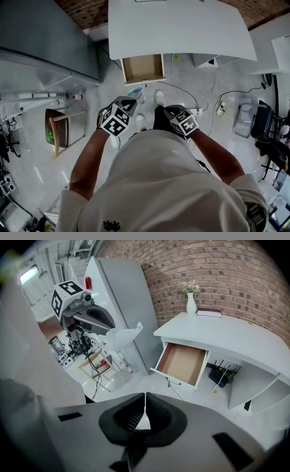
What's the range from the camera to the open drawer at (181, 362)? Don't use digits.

Fifty-seven centimetres

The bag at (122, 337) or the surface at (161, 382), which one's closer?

The bag at (122, 337)

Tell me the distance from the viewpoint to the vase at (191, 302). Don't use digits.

Fifty-eight centimetres

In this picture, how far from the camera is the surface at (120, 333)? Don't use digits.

Sixteen centimetres

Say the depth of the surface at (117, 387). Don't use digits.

One hundred twenty-four centimetres

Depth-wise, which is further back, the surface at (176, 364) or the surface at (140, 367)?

The surface at (140, 367)

